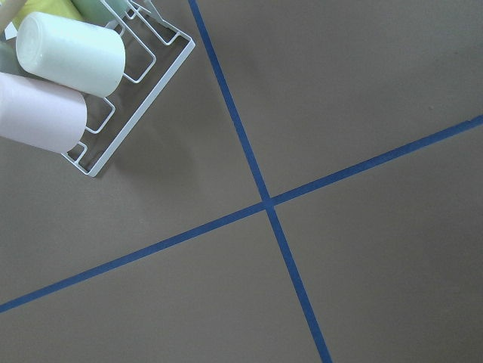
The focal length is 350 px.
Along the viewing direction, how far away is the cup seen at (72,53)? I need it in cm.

About 34.3 cm

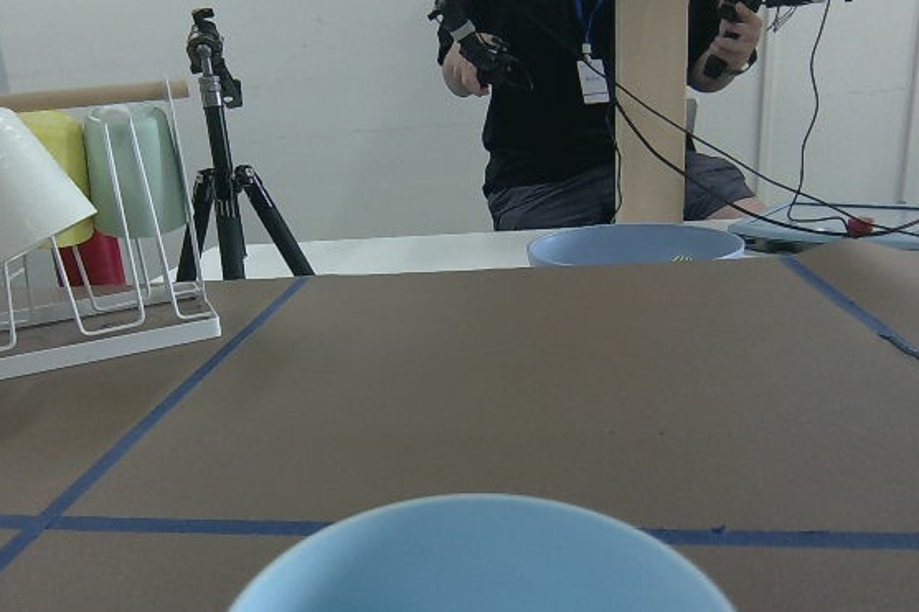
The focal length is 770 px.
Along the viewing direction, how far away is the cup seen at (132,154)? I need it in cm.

About 52.8 cm

